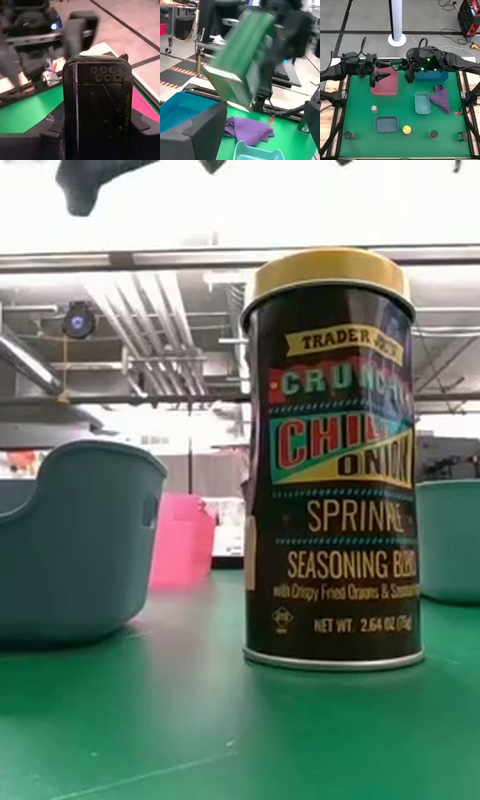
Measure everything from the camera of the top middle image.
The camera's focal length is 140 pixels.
> In the left-right direction, how far is the green label at (243, 58) from the fingers?
Left: 1.7 cm.
> Please tell me the depth of the green label at (243, 58) as seen from the camera.
A: 10.5 cm
B: 4.8 cm
A
> Work out whether, in its camera frame, the gripper shifts up or down to point straight at the green label at (243, 58).
A: down
B: up
B
